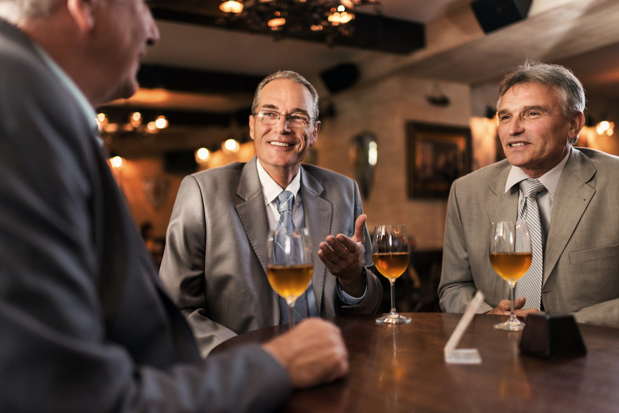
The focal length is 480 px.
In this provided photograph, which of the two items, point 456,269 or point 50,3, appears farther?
point 456,269

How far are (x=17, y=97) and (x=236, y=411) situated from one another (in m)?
0.51

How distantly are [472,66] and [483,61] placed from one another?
0.74 ft

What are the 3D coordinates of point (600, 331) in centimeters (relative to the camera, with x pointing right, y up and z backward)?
(71, -31, -118)

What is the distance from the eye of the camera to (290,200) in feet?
6.44

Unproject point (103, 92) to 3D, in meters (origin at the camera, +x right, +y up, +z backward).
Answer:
(-0.37, 0.20, -0.86)

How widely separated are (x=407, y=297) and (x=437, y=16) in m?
3.28

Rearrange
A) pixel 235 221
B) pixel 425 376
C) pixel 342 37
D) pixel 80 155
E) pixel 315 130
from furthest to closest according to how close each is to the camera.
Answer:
pixel 342 37 > pixel 315 130 > pixel 235 221 > pixel 425 376 > pixel 80 155

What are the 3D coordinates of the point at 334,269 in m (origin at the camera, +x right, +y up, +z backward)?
(0.08, -0.20, -1.53)

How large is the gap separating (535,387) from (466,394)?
13 cm

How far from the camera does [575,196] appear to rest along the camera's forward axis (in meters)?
1.79

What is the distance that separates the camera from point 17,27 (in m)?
0.71

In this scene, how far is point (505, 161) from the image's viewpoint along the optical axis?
2105 mm

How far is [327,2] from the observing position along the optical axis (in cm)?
400

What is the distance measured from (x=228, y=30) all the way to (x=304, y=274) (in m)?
5.34

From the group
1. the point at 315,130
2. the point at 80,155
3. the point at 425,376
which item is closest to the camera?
the point at 80,155

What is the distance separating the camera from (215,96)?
889 cm

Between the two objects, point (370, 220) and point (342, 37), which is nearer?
point (342, 37)

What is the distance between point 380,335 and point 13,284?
0.84 metres

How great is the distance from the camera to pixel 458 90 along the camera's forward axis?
6.99 meters

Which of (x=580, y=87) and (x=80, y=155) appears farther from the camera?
(x=580, y=87)

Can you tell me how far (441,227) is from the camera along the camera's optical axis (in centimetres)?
697

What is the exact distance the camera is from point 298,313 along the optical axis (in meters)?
1.76
